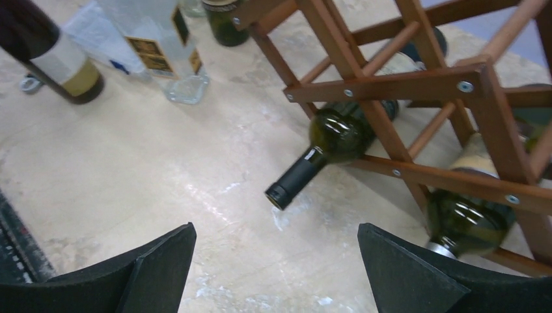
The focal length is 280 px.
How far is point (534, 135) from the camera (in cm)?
27.0
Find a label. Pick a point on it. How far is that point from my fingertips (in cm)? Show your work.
Where the fingertips would meet: at (276, 229), depth: about 14.6 cm
Label: at (64, 63), depth: about 41.1 cm
Ahead = object depth - fingertip depth = 41.1 - 14.6 = 26.5 cm
Right of the fingertips: about -31.7 cm
Down from the fingertips: about -17.8 cm
Distance = sqrt(ahead^2 + right^2 + down^2) = sqrt(26.5^2 + (-31.7)^2 + (-17.8)^2) = 45.0 cm
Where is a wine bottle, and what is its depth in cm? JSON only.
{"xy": [230, 37], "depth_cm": 49.1}
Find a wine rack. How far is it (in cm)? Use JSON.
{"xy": [461, 87], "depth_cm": 17.6}
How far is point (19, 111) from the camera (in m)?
0.481
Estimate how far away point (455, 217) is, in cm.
26.3
